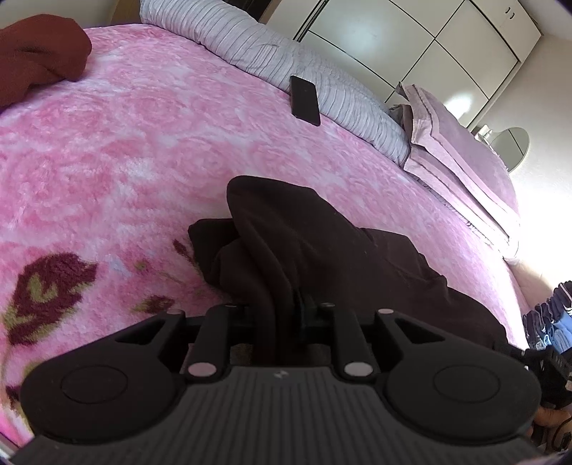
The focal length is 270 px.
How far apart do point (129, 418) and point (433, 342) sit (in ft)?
0.291

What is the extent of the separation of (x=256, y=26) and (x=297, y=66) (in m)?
0.179

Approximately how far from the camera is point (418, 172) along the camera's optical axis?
821 mm

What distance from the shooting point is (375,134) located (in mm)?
764

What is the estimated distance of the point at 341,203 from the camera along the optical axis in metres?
0.394

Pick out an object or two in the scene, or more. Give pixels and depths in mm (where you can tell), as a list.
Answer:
- phone (305, 100): 610 mm
- striped grey quilt (250, 47): 567 mm
- rust-red garment (39, 50)
- dark brown garment (322, 250)

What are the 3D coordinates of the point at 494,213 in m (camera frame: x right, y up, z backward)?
(0.891, 0.097, -0.874)

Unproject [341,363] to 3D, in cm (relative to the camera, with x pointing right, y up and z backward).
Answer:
(1.5, -3.4, -6.5)

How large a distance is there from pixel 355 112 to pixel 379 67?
168.1cm

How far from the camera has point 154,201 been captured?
0.172 meters

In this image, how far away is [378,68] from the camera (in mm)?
1873

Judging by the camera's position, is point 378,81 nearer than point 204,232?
No

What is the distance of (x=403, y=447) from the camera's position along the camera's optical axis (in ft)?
0.117

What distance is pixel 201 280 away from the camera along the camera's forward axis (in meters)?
0.153

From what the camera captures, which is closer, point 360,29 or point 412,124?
point 412,124

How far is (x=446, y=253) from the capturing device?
0.570m

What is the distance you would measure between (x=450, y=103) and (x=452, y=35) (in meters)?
0.697

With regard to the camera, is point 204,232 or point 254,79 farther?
point 254,79
